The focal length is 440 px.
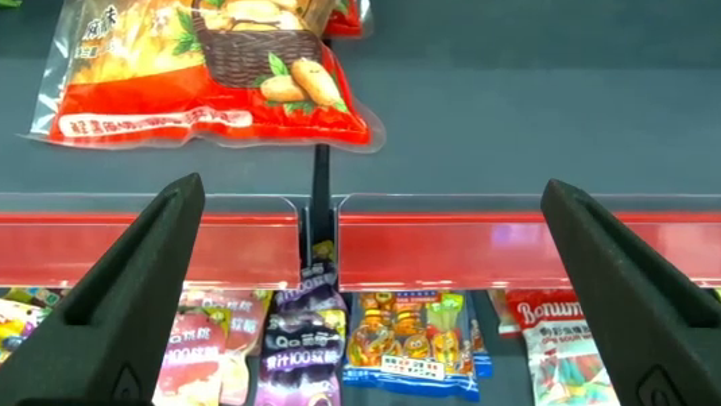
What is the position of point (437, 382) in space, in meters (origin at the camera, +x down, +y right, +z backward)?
(0.220, 0.094, -0.535)

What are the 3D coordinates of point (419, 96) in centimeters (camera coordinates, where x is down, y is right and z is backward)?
(-6.8, 3.8, -28.3)

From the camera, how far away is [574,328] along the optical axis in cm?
57.2

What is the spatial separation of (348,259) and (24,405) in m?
0.164

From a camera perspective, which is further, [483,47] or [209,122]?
[483,47]

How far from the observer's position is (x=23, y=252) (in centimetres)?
21.3

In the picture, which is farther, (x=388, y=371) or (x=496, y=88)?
(x=388, y=371)

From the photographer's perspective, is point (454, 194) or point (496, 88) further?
point (496, 88)

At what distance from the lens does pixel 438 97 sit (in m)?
0.282

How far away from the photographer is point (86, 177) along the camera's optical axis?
0.228m

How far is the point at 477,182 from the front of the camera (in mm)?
228

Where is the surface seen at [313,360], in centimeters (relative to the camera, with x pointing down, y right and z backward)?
(20.0, -6.0, -54.6)

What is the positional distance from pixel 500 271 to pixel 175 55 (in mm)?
203

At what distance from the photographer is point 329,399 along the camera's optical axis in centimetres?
52.1

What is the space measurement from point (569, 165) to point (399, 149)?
3.63 inches

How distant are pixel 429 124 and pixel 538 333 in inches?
16.72

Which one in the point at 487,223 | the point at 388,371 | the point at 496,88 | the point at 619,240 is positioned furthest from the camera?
the point at 388,371

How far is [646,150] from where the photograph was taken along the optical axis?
253 mm

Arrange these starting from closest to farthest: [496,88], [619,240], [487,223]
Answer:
[619,240]
[487,223]
[496,88]

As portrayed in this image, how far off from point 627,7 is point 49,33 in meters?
0.473

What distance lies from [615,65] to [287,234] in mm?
264

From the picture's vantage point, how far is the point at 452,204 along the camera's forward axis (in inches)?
8.54

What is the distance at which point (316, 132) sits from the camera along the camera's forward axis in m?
0.242
